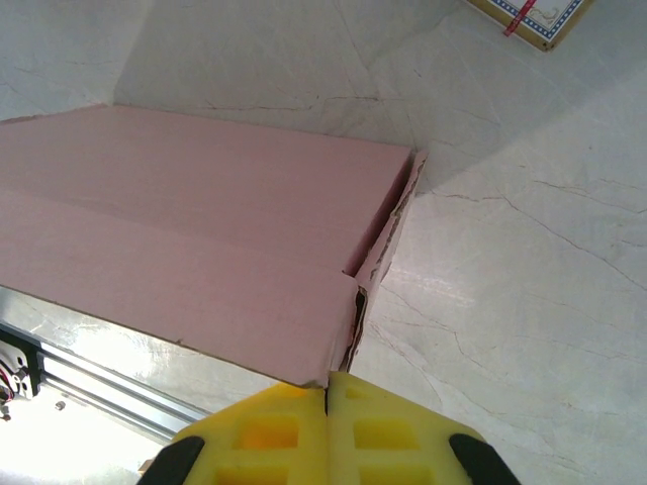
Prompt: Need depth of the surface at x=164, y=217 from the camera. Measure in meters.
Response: Depth: 0.122 m.

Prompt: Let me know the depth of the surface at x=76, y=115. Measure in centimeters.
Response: 21.6 cm.

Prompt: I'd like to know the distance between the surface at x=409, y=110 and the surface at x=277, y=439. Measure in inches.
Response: That's roughly 6.8 in.

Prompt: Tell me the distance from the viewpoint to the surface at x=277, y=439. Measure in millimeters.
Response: Around 72 mm.

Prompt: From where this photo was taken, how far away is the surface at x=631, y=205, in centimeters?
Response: Depth: 18.5 cm.

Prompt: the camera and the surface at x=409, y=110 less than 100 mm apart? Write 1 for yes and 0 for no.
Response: 0

